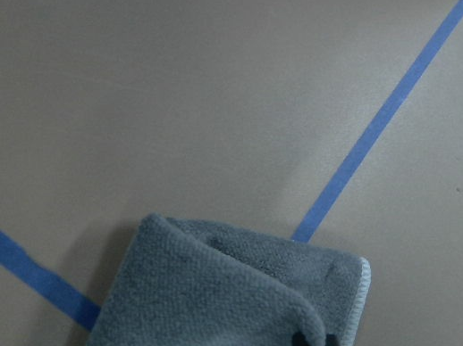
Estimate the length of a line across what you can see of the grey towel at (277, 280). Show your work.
Actual span ≈ 12.6 cm
Endpoints: (115, 280), (369, 280)
Span in the image = 369 − 115 = 254 px
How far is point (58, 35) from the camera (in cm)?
20.4
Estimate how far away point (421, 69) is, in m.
0.29
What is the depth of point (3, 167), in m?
0.19
